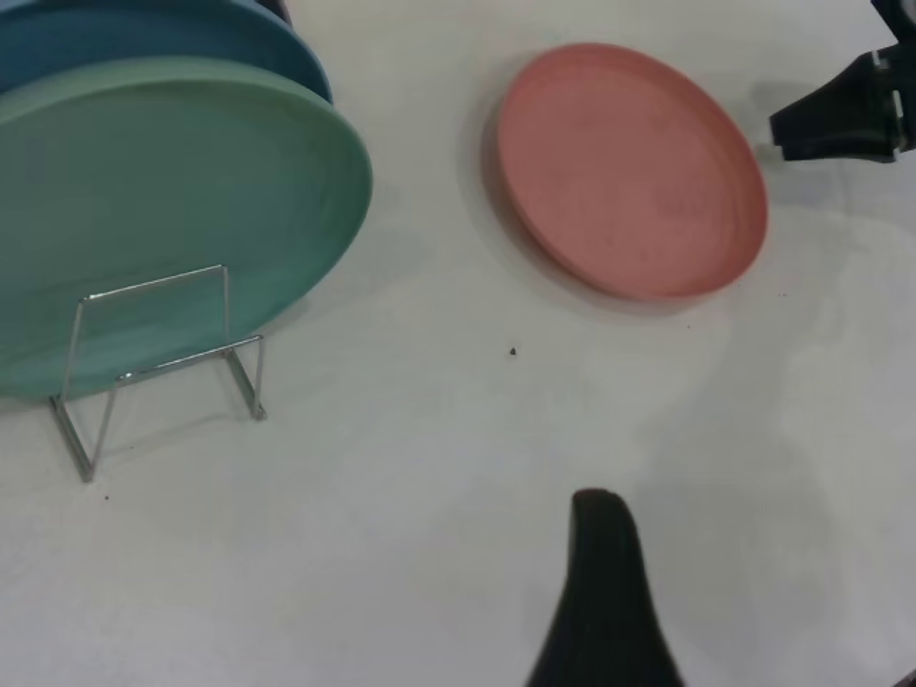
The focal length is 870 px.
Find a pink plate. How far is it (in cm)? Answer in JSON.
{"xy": [634, 179], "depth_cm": 60.2}
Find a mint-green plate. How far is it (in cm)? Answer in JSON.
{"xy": [153, 168], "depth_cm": 33.1}
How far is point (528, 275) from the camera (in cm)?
54.4
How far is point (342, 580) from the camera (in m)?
0.433
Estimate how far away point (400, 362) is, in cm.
49.0
